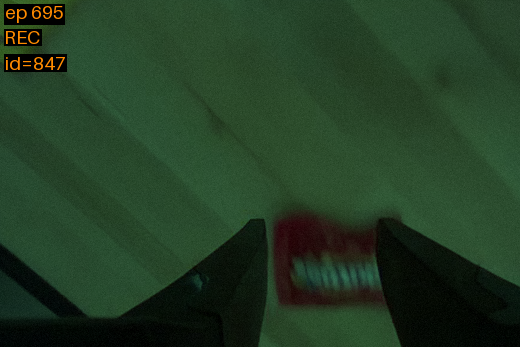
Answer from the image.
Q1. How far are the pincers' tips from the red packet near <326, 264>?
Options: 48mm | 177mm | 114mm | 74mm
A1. 114mm

